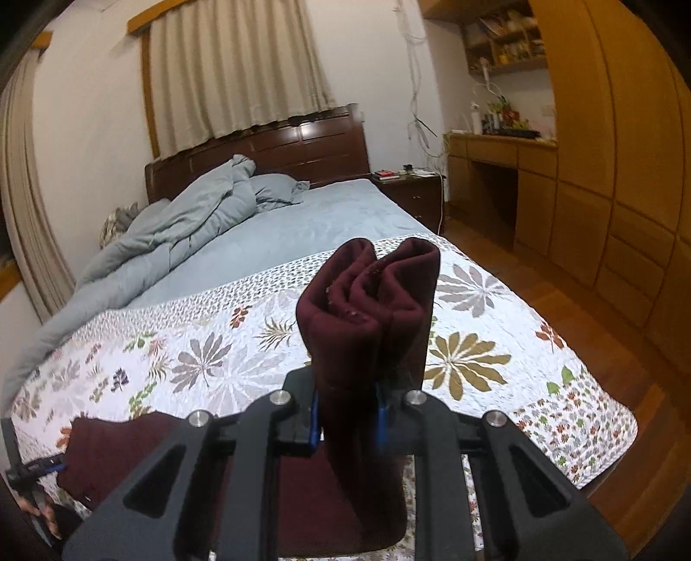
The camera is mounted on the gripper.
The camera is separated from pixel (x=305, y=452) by 66 mm.
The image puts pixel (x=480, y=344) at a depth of 366 mm.
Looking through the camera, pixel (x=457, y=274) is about 545 mm away.
